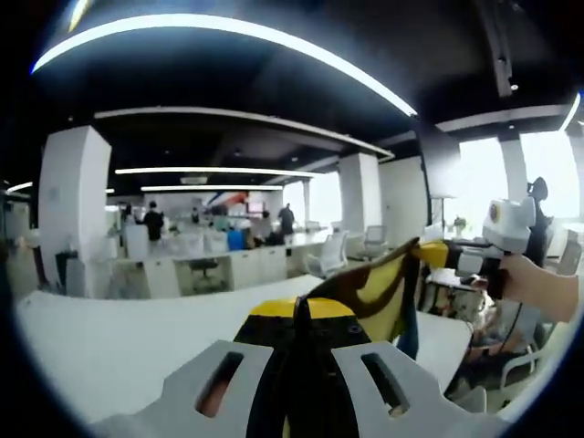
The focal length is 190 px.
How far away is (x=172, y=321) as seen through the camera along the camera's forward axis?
0.659m

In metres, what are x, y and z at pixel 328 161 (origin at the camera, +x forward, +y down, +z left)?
(5.712, -1.593, -0.843)

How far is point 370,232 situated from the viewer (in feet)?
12.651

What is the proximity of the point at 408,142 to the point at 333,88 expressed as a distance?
265.0 centimetres

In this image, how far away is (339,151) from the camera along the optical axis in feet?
15.207

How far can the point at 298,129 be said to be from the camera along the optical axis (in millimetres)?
3299

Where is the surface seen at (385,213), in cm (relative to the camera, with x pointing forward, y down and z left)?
(535.3, -1.1, -252.1)

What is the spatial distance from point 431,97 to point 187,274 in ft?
16.696

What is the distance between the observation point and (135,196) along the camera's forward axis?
5.322 m

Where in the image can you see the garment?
[380,292]

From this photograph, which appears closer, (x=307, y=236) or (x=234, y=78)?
(x=234, y=78)

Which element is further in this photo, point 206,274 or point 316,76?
point 206,274

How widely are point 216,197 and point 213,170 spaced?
7.085ft

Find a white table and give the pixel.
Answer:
(109,346)

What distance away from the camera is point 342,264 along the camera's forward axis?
8.776 ft

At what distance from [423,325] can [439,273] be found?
0.319m

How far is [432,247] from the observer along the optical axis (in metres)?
0.197

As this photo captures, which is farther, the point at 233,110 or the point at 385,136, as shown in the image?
the point at 385,136

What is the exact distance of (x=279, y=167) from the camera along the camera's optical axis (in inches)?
246.48
